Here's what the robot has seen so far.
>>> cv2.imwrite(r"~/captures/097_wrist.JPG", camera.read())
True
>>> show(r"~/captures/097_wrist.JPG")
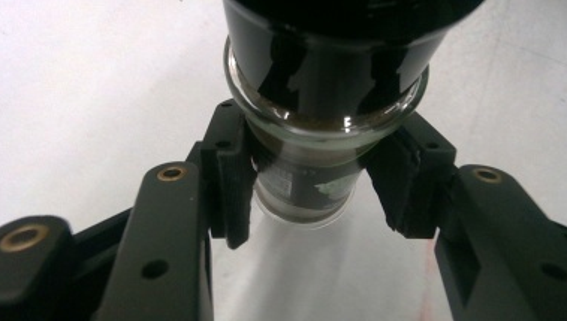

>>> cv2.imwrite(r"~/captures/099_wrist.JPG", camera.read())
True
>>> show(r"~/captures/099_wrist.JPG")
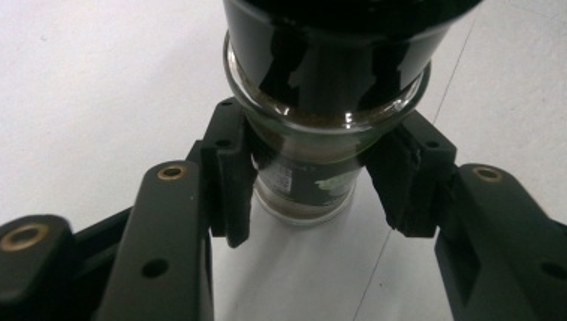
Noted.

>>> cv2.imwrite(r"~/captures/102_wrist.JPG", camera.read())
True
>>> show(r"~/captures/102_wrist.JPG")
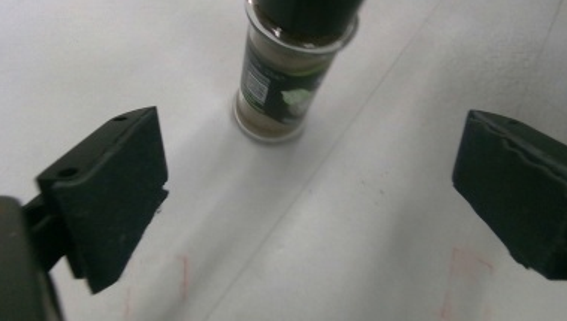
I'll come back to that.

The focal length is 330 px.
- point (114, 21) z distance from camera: 19.0 centimeters
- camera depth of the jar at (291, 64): 12.0 centimeters
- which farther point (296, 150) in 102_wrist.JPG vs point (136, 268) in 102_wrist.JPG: point (296, 150) in 102_wrist.JPG
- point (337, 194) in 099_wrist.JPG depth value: 9.5 centimeters
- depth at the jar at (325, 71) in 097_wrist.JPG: 4.6 centimeters
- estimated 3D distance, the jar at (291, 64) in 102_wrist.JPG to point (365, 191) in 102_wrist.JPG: 8.9 centimeters
